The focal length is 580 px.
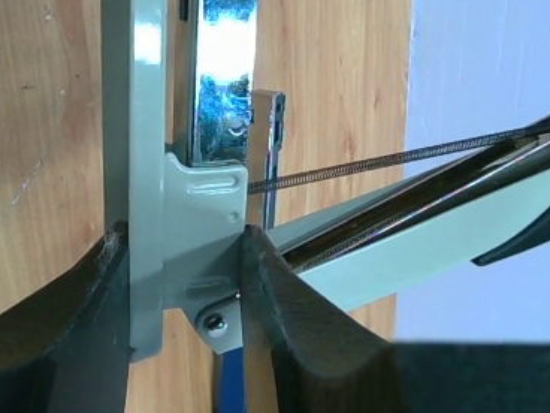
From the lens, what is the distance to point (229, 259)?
0.139 meters

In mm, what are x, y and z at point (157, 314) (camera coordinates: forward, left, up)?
(133, 27, -25)

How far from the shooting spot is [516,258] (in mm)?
621

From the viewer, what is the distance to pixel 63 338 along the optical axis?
0.076 m

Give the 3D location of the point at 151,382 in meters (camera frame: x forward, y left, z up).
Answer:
(0.314, 0.067, -0.094)

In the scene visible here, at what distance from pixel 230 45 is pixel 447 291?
60.1cm

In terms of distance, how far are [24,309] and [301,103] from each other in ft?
1.103

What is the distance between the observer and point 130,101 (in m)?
0.114

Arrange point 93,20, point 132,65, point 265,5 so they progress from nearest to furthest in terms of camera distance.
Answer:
point 132,65 → point 93,20 → point 265,5

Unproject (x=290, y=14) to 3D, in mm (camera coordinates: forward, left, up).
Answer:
(373, -10, 125)

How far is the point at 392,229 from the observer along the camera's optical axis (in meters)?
0.166

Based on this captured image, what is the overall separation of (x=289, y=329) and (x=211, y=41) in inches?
2.51

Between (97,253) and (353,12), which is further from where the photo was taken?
(353,12)

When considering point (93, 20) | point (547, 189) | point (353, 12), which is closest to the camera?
point (547, 189)

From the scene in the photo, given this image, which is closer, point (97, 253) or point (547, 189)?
point (97, 253)

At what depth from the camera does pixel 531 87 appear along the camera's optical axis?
556 millimetres

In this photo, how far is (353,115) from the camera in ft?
1.635

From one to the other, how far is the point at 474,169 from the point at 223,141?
87 mm

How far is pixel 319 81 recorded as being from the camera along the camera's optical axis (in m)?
0.428

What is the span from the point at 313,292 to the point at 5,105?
15.3cm

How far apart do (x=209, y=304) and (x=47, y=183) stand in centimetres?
11.7

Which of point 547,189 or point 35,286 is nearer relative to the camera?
point 547,189

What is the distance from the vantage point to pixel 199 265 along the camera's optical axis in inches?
5.36
